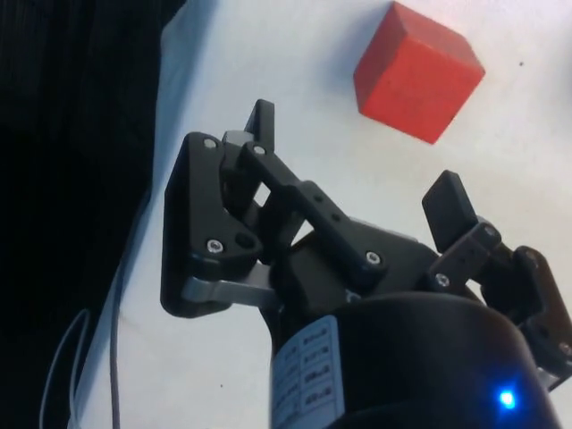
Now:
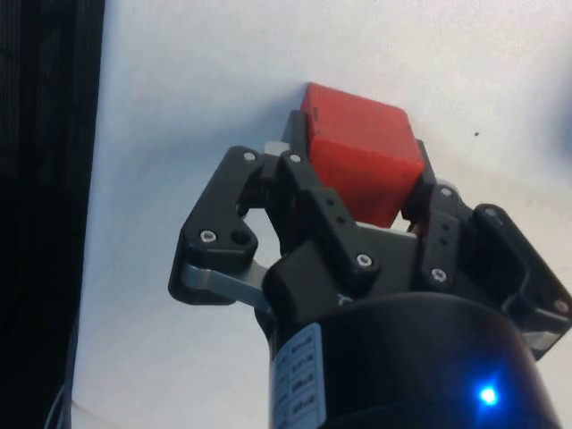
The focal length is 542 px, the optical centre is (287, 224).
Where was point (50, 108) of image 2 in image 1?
[65, 58]
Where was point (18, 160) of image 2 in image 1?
[27, 107]
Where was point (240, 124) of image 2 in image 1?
[327, 38]
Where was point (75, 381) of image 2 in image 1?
[129, 278]
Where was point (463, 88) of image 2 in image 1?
[516, 21]
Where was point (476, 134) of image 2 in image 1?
[521, 64]
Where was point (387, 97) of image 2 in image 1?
[454, 24]
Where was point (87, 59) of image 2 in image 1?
[107, 12]
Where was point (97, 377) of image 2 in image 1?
[150, 276]
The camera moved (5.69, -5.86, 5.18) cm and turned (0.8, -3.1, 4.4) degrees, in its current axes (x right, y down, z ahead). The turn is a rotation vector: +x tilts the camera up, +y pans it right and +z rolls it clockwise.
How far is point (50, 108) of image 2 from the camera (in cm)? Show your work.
Match in image 1: (65, 58)
Lens distortion: small
With the camera's turn undone = (65, 58) rotated by (-0.8, 3.1, -4.4) degrees = (88, 86)
Disparity in x = 88 - 50 = 38 px
Pixels from centre = 88 - 287 = -199 px
Depth = (focal length * move right - pixels from centre * move ahead) / disparity = (542 * 5.69 - (-199) * 5.18) / 38 = (3083.98 - (-1030.82)) / 38 = 4114.8 / 38 = 108.3 cm
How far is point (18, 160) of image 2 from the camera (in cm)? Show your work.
Match in image 1: (27, 107)
Lens distortion: small
With the camera's turn undone = (27, 107) rotated by (-0.8, 3.1, -4.4) degrees = (55, 136)
Disparity in x = 55 - 18 = 37 px
Pixels from centre = 55 - 287 = -232 px
Depth = (focal length * move right - pixels from centre * move ahead) / disparity = (542 * 5.69 - (-232) * 5.18) / 37 = (3083.98 - (-1201.76)) / 37 = 4285.74 / 37 = 115.8 cm
